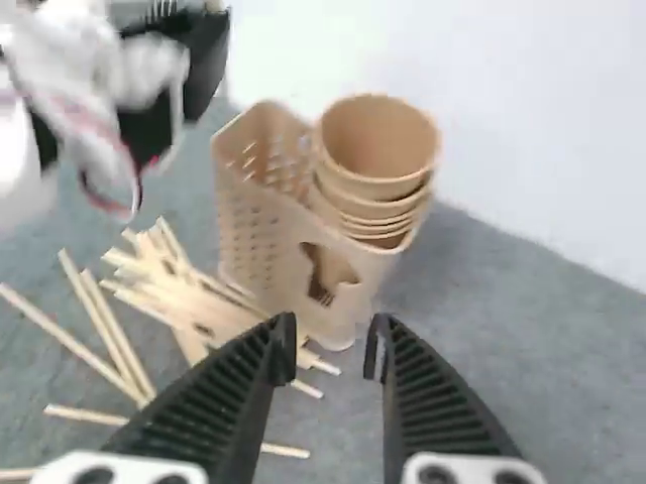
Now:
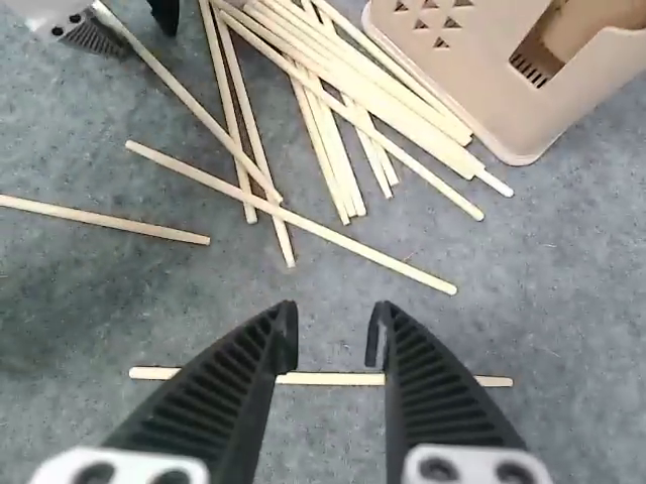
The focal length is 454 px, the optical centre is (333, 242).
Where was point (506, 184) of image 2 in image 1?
[334, 365]
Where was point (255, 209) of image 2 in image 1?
hidden
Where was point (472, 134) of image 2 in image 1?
[307, 336]
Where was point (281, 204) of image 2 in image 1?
hidden
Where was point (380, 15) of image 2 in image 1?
[227, 272]
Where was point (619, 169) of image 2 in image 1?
hidden
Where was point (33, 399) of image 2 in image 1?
out of view
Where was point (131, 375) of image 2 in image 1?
out of view
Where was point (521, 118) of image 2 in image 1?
[327, 325]
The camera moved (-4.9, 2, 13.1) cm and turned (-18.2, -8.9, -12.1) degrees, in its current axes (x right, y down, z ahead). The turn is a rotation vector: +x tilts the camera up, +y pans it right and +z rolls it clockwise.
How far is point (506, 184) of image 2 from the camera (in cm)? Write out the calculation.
Same point in image 1: (334, 365)
Lens distortion: small
Corrected for the turn = (334, 365) rotated by (18.2, 8.9, 12.1) degrees = (394, 224)
Disparity in x = 394 - 506 = -112 px
Pixels from centre = 394 - 333 = 61 px
Depth = (focal length * move right - pixels from centre * move ahead) / disparity = (454 * (-4.9) - 61 * 13.1) / (-112) = (-2224.6 - 799.1) / (-112) = -3023.7 / (-112) = 27.0 cm
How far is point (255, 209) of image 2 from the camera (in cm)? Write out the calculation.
Same point in image 1: hidden, so can't triangulate
Estimated depth ≈ 25.2 cm
